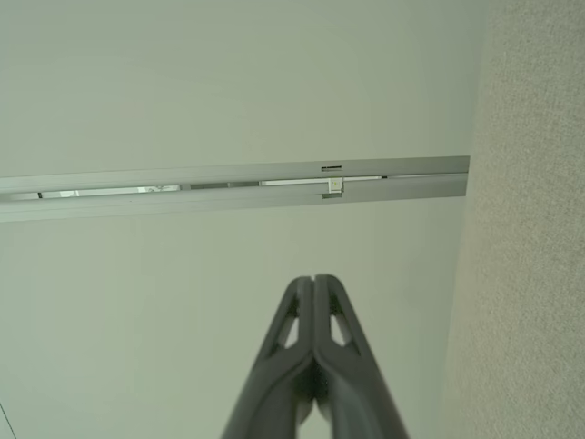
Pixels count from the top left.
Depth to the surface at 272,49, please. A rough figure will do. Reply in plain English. The camera is separated from the surface at 272,49 by 68cm.
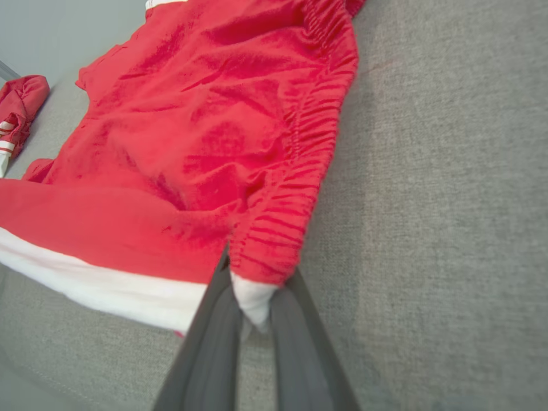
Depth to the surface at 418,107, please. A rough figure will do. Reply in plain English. The camera is separated from the surface at 418,107 by 11cm.
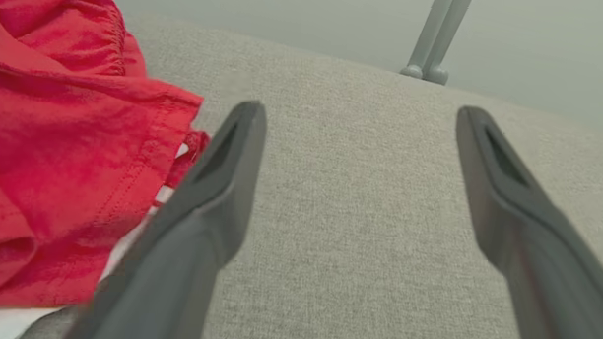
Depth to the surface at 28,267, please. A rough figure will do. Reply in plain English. The camera is separated from the surface at 28,267 by 21cm.
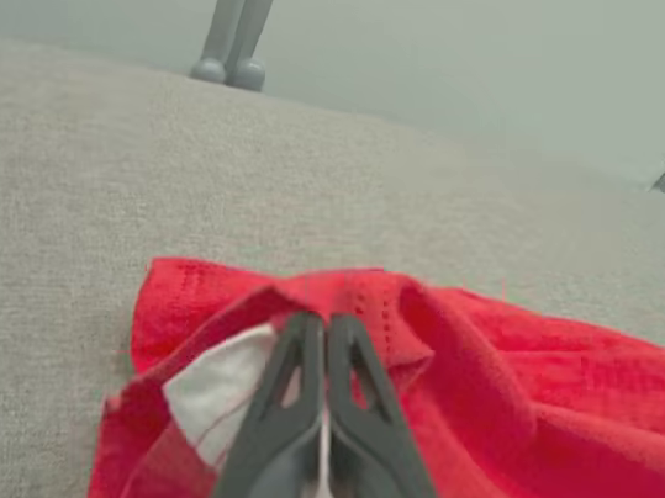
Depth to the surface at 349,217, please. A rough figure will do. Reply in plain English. The camera is separated from the surface at 349,217 by 31cm.
